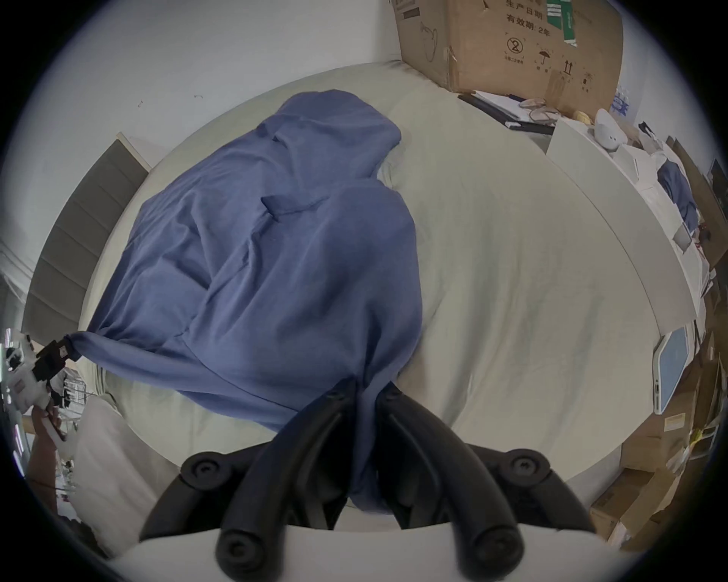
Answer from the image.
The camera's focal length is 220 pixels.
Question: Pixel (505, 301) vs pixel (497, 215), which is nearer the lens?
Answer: pixel (505, 301)

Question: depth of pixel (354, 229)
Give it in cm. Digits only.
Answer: 15.5

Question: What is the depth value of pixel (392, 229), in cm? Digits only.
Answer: 15.6

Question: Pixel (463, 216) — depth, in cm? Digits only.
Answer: 16.1

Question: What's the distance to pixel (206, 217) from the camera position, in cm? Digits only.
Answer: 20.5

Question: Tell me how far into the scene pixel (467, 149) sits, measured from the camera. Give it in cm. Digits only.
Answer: 19.6

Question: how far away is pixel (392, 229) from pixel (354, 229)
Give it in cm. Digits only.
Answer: 2.8

